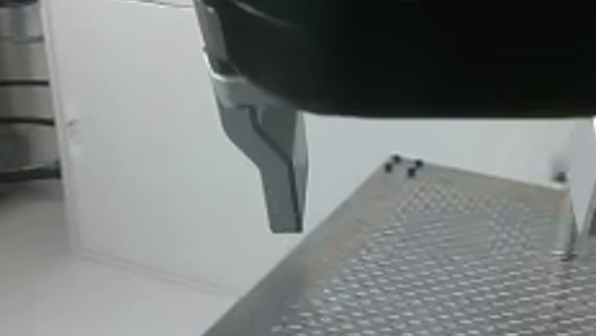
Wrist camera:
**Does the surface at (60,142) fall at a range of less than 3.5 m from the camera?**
yes

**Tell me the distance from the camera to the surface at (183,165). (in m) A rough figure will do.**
1.8 m

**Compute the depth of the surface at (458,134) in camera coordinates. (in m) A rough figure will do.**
1.4 m

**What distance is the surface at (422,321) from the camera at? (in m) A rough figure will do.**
0.7 m

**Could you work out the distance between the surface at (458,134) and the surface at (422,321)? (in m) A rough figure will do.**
0.8 m

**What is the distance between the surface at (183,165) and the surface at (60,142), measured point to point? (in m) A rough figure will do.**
0.3 m

